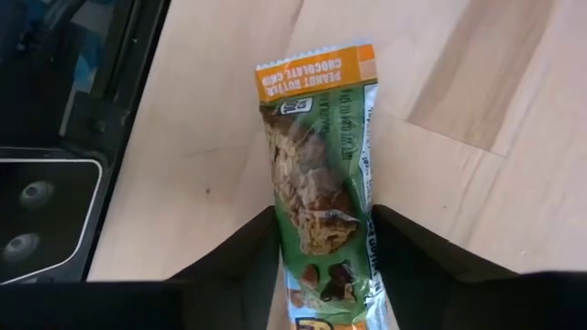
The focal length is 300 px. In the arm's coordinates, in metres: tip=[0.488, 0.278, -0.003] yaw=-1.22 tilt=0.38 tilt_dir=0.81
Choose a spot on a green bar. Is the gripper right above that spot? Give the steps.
Green bar: pixel (320, 183)
Spot straight below the gripper: (328, 216)
Offset right in the image ~ -0.001 m
Offset up in the image ~ 0.013 m
Image right, in the arm's axes = (cos(yaw), sin(yaw)) = (cos(-1.22), sin(-1.22)) = (0.344, -0.939)
Image up, in the arm's axes = (-sin(yaw), cos(yaw)) = (0.939, 0.344)
Move = offset right * image right + offset up * image up = -0.001 * (0.344, -0.939) + 0.013 * (0.939, 0.344) = (0.012, 0.005) m
New position = tip + move = (0.488, 0.278) + (0.012, 0.005) = (0.500, 0.283) m
Distance to move = sqrt(0.012**2 + 0.005**2) = 0.013 m
Lined up (within 0.02 m)? 0.013 < 0.02, so yes
